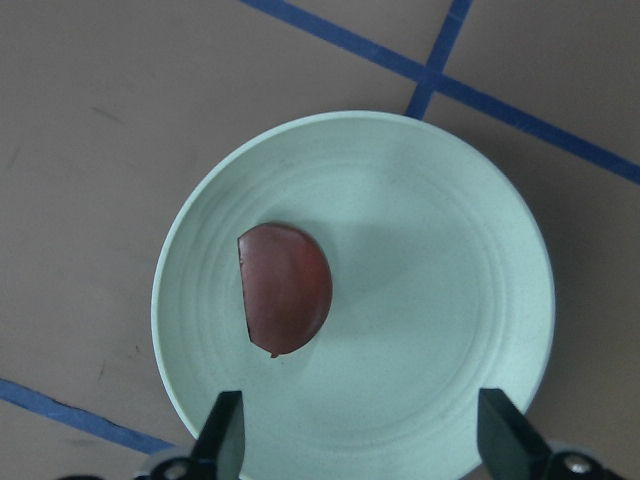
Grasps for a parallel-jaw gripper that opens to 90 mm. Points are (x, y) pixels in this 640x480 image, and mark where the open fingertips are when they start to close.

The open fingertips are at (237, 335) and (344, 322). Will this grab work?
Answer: Yes

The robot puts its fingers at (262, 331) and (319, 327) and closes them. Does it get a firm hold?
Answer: No

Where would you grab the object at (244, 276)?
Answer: [[224, 291], [350, 277]]

